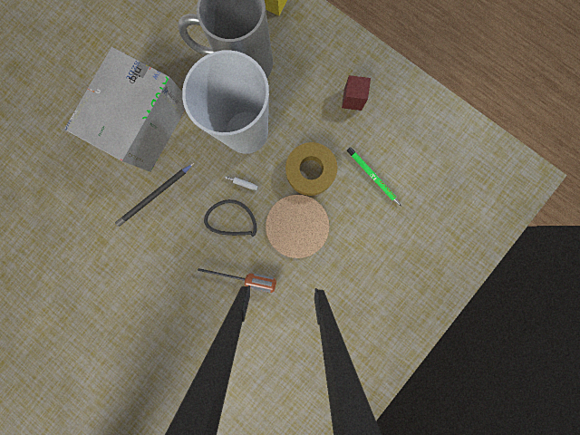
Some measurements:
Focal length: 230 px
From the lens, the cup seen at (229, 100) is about 30cm away.
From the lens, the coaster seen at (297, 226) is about 32cm away.
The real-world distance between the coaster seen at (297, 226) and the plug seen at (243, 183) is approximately 10cm.
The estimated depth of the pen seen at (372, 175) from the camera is 31cm.
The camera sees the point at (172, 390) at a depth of 32cm.
